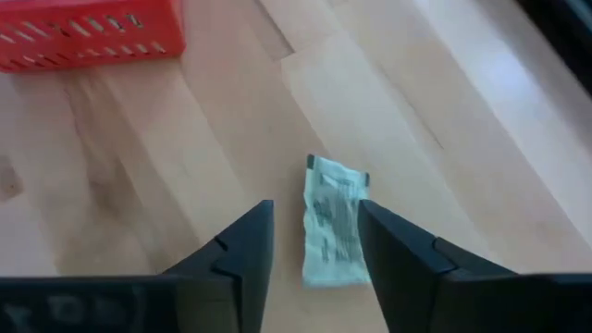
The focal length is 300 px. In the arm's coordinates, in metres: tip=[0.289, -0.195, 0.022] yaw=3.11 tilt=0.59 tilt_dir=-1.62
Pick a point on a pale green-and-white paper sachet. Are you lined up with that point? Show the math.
Pale green-and-white paper sachet: at (333, 220)
Where the gripper would land: (317, 219)
Offset right in the image ≈ 0.007 m
Offset up in the image ≈ -0.001 m
Image right, in the arm's axes = (cos(yaw), sin(yaw)) = (cos(3.11), sin(3.11)) = (-1.000, 0.032)
Image up, in the arm's axes = (-sin(yaw), cos(yaw)) = (-0.032, -1.000)
Move = offset right * image right + offset up * image up = 0.007 * (-1.000, 0.032) + (-0.001) * (-0.032, -1.000) = (-0.007, 0.001) m
Goal = tip + move = (0.289, -0.195) + (-0.007, 0.001) = (0.282, -0.194) m
Distance to move = sqrt((-0.007)^2 + 0.001^2) = 0.007 m
Lined up (within 0.02 m)? 0.007 < 0.02, so yes
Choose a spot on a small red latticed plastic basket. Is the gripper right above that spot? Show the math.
Small red latticed plastic basket: at (88, 32)
Where the gripper would land: (317, 219)
Offset right in the image ≈ -0.090 m
Offset up in the image ≈ 0.068 m
Image right, in the arm's axes = (cos(yaw), sin(yaw)) = (cos(3.11), sin(3.11)) = (-1.000, 0.032)
Image up, in the arm's axes = (-sin(yaw), cos(yaw)) = (-0.032, -1.000)
Move = offset right * image right + offset up * image up = -0.090 * (-1.000, 0.032) + 0.068 * (-0.032, -1.000) = (0.088, -0.071) m
Goal = tip + move = (0.289, -0.195) + (0.088, -0.071) = (0.377, -0.266) m
Distance to move = sqrt(0.088^2 + (-0.071)^2) = 0.113 m
Lined up (within 0.02 m)? 0.113 >= 0.02, so no
